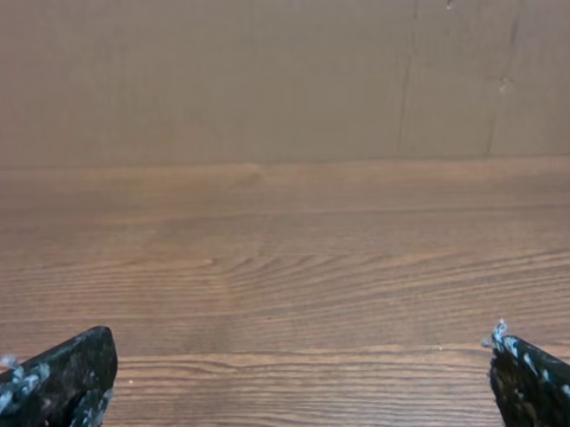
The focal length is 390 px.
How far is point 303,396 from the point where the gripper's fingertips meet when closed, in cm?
19.5

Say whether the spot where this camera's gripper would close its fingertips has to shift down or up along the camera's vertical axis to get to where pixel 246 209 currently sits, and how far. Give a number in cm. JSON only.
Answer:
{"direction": "up", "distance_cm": 3.9}

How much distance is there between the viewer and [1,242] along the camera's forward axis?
0.459m

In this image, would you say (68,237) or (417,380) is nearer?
(417,380)

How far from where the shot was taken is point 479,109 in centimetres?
57.2

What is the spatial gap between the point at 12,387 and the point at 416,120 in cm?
60.0

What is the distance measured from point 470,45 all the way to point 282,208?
0.355 m

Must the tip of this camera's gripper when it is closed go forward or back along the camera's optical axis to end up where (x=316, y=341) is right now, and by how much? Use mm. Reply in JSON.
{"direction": "forward", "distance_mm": 211}

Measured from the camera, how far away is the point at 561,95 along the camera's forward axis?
0.556 meters

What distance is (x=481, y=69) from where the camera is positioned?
0.543 metres

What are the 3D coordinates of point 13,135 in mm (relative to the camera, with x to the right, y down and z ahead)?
(-422, -121, 624)

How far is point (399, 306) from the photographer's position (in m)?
0.333

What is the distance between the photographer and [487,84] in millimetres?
554

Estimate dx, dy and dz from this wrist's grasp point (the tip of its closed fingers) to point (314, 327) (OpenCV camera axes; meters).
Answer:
(0.019, 0.061, 0.223)

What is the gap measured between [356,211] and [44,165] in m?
0.513

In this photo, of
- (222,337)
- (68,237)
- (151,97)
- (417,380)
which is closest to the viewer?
(417,380)

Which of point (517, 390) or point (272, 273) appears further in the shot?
point (272, 273)

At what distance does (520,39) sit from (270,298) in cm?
50.3

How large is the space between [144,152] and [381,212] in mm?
389

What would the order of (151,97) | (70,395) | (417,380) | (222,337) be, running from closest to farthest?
1. (70,395)
2. (417,380)
3. (222,337)
4. (151,97)

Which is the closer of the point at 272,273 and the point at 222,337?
the point at 222,337

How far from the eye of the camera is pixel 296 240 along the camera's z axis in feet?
1.410

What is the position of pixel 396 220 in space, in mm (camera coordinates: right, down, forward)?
(133, 8, 455)

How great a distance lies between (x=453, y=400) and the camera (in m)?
0.254

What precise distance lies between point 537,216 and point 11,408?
0.515 metres

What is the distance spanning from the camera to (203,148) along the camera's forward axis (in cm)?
62.1

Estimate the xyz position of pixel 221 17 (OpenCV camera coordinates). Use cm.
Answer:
(-8.5, -26.5, 52.6)
